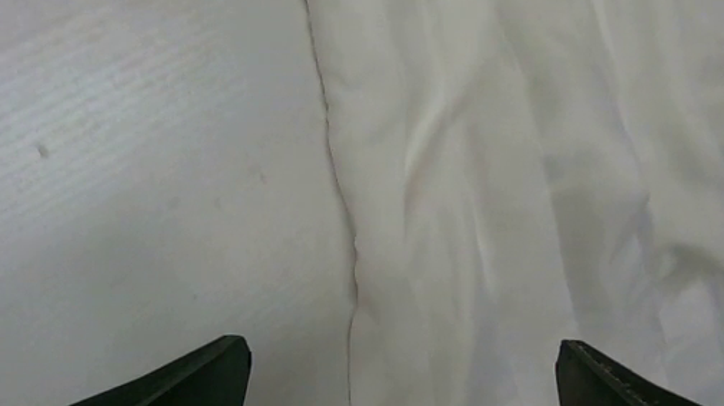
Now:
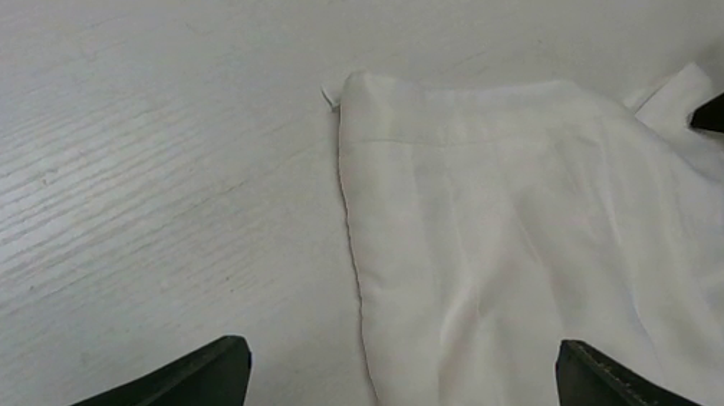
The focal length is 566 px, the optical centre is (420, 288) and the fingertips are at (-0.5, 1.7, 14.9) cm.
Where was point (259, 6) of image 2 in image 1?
out of view
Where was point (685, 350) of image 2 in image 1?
[675, 166]
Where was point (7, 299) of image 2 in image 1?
out of view
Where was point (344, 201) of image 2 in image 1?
[305, 1]
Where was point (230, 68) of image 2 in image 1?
out of view
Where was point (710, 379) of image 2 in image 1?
[701, 198]
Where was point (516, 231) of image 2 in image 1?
[494, 36]
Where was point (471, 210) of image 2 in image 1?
[446, 12]
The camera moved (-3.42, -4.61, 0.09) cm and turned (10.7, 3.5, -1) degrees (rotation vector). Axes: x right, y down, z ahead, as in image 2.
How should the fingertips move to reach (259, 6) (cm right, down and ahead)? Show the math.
Match in image 1: out of view, so can't triangulate
Estimated depth: about 27.6 cm
Right of the camera: about -7.9 cm
Down from the camera: about -13.9 cm
From the fingertips = (right, down, depth) - fingertips = (-7.9, -13.9, 27.6) - (-0.5, 1.7, 14.9) = (-7.4, -15.6, 12.7) cm
Between the fingers? no
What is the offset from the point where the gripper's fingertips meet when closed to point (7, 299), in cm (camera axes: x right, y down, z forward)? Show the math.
Match in image 1: out of view, so can't triangulate
Estimated depth: about 21.6 cm
Right of the camera: about -16.0 cm
Down from the camera: about 0.4 cm
From the fingertips = (right, down, depth) - fingertips = (-16.0, 0.4, 21.6) - (-0.5, 1.7, 14.9) = (-15.5, -1.3, 6.7) cm
Between the fingers? no
